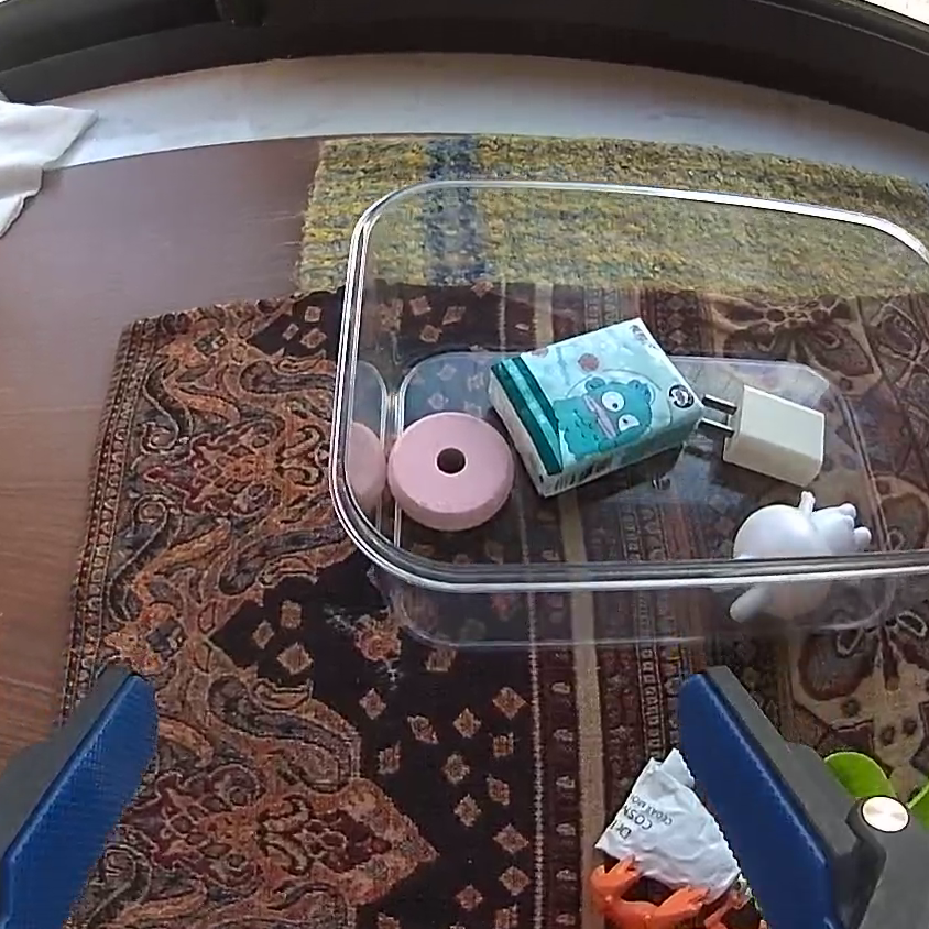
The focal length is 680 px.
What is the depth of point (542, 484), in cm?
26.0
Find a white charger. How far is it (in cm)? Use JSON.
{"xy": [775, 438], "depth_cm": 26.6}
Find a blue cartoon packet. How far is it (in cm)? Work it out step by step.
Position in the image: (586, 408)
Opposite edges: (570, 338), (621, 467)
Apparent size = sqrt((621 - 570)^2 + (467 - 338)^2) = 139 px
Real size ≈ 5.8 cm
Depth = focal length * real size / apparent size = 680 * 5.8 / 139 = 28.4 cm
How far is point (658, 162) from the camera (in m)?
0.391
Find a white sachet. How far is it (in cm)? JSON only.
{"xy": [665, 830], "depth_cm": 20.3}
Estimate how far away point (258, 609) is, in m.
0.252
